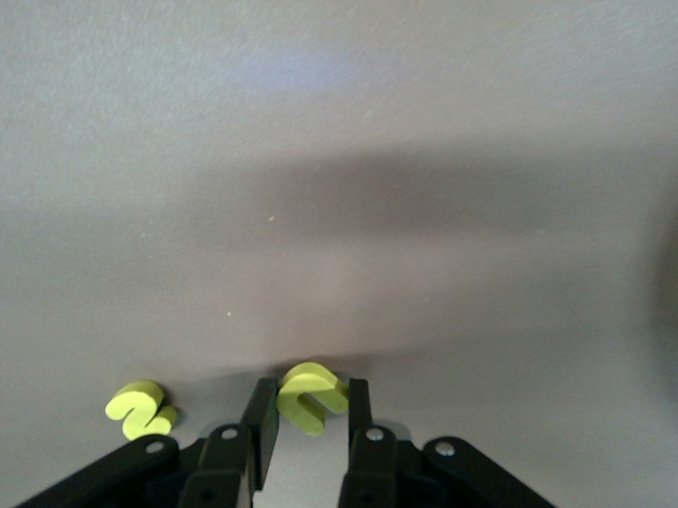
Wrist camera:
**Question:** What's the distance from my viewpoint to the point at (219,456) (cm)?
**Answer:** 10.8 centimetres

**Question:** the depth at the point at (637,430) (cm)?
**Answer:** 17.8 centimetres

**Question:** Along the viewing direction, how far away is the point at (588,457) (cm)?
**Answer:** 18.1 centimetres

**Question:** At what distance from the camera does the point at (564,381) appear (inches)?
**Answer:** 6.7 inches

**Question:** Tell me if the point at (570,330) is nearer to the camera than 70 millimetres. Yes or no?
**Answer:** No

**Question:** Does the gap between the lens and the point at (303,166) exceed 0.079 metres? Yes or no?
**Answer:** Yes

